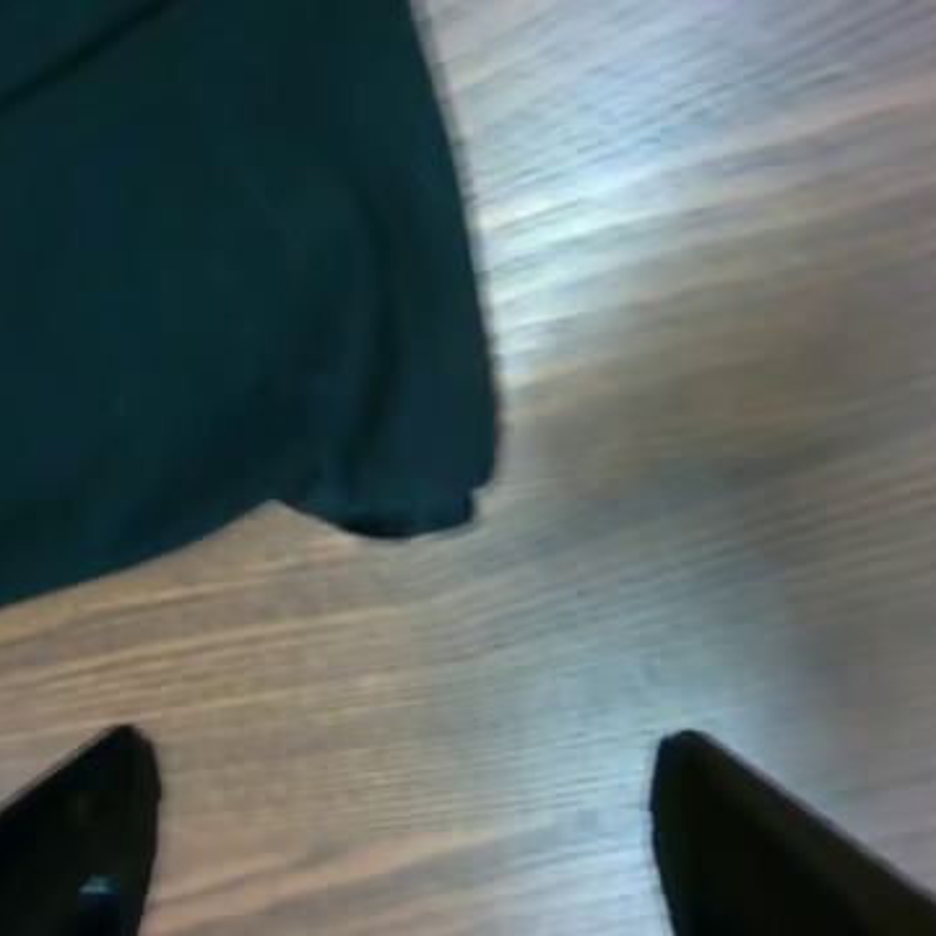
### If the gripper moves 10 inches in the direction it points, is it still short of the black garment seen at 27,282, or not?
No.

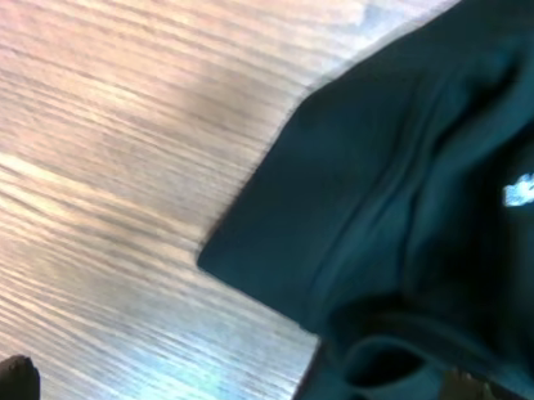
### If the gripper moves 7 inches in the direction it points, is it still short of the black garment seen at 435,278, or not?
No.

